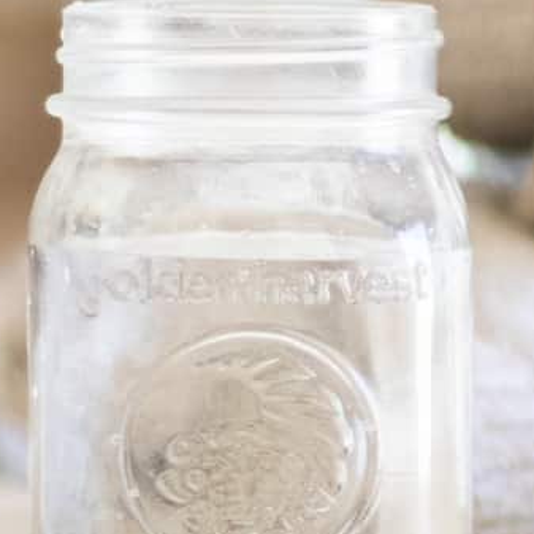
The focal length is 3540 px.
further back: the glass mason jar or pixel <528, 449>: pixel <528, 449>
lens-to-mason jar rim @ <247, 59> distance: 0.64 m
depth reading for pixel <276, 472>: 0.62 m
pixel <189, 29> depth from viewpoint: 0.64 m
point-to-point distance the glass mason jar @ <252, 371>–the mason jar rim @ <247, 59>: 0.06 m
